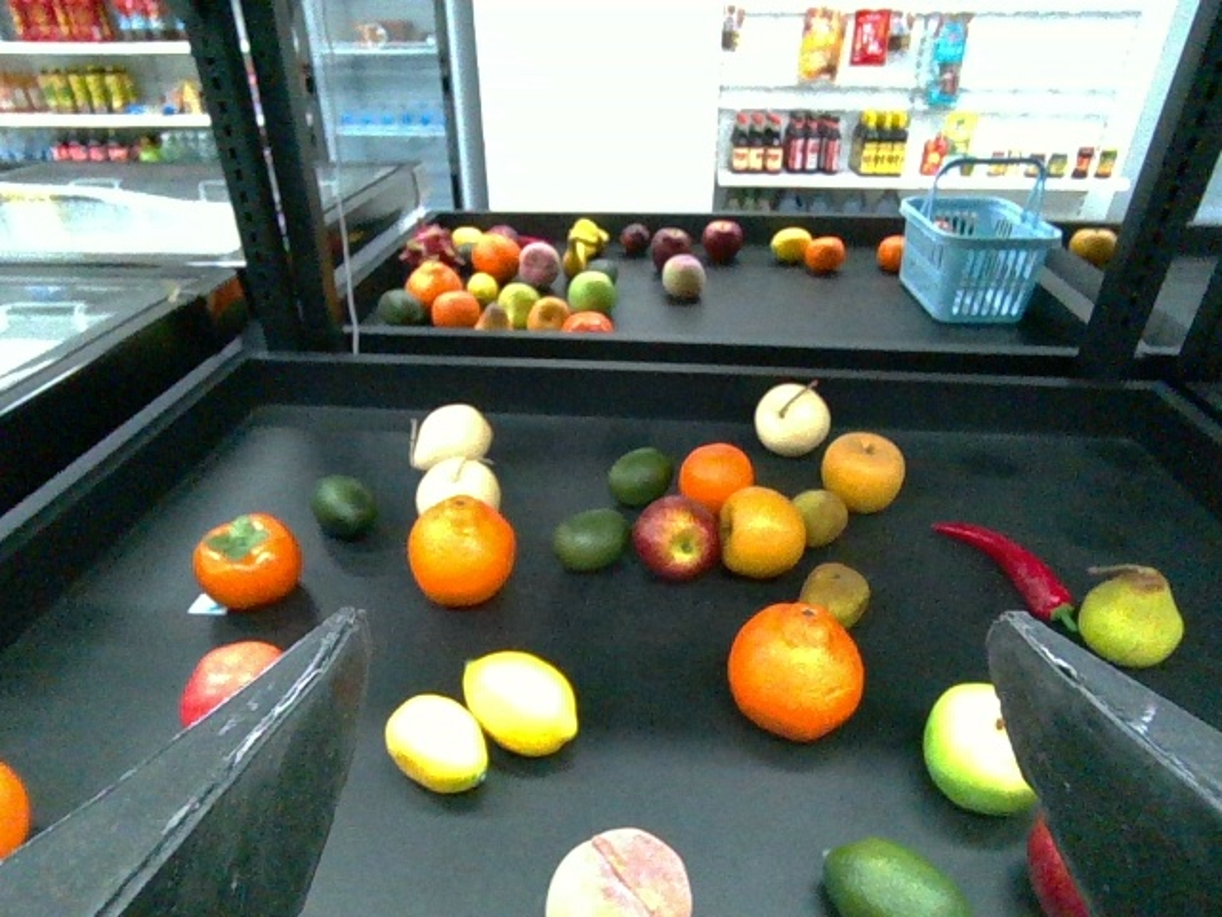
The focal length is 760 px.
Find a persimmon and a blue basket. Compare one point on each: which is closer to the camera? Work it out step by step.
Persimmon: at (245, 558), depth ≈ 67.7 cm
Blue basket: at (976, 258), depth ≈ 132.4 cm
Compare the depths: 67.7 < 132.4
Answer: persimmon
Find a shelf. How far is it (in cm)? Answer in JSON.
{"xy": [631, 631], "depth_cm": 70.3}
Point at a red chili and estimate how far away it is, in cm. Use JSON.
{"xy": [1012, 566], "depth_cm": 73.8}
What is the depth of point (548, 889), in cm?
50.0
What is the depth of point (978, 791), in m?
0.515
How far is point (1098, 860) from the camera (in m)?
0.082
